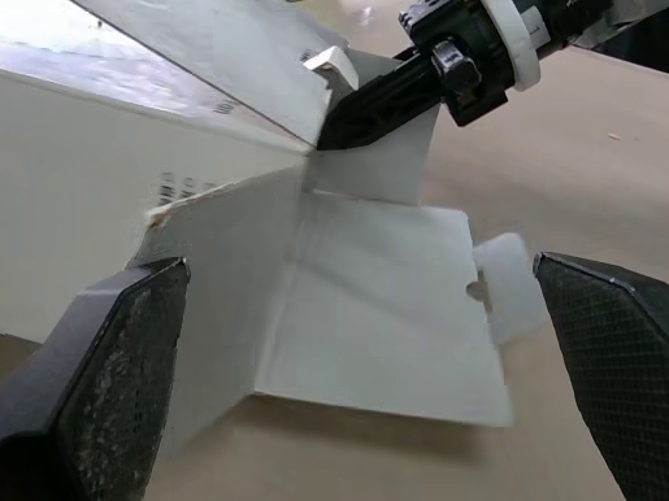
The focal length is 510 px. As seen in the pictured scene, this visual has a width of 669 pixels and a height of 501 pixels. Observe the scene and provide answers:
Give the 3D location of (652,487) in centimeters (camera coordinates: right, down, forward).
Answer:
(4.2, 3.2, 6.7)

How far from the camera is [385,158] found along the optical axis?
0.853 ft

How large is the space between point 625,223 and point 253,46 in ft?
0.799

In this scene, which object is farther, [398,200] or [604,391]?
[398,200]

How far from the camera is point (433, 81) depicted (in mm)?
224

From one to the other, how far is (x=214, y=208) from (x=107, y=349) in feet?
0.153

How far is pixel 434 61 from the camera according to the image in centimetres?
22.2

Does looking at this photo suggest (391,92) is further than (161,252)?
Yes

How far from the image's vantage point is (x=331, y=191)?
272 mm

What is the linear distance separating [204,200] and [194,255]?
1.2 centimetres

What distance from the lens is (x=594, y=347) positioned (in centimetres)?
8.0

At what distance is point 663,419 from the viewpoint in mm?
65

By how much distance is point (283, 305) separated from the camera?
20.1cm

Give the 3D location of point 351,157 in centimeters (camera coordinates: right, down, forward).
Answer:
(0.9, -4.8, 26.1)

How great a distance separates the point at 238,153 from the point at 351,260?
11.8 cm

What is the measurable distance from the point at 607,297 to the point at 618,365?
0.010 m

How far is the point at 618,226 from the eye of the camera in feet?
0.973

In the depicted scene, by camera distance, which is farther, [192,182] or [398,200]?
[398,200]

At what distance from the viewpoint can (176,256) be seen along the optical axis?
100mm

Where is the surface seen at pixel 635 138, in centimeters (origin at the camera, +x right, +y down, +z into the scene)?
(24.0, -9.0, 39.9)

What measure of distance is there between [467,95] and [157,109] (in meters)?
0.155

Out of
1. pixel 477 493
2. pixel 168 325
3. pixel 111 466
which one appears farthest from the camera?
pixel 477 493

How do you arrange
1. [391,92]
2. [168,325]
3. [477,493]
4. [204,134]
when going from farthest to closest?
[391,92]
[477,493]
[204,134]
[168,325]
